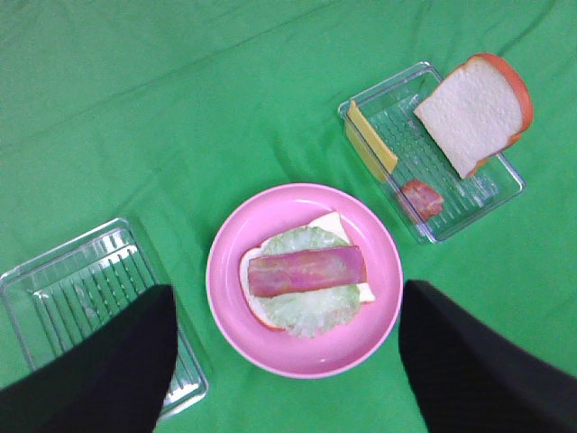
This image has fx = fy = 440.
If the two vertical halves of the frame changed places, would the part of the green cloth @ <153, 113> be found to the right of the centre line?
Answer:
yes
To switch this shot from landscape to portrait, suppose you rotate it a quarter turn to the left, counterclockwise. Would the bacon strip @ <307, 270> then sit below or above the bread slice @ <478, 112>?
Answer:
below
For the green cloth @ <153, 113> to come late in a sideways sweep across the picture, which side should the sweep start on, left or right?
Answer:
right
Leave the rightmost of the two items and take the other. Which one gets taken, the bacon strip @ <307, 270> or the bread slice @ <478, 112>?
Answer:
the bacon strip
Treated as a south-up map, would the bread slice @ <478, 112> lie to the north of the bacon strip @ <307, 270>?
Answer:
no
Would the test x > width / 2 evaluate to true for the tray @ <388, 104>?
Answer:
yes
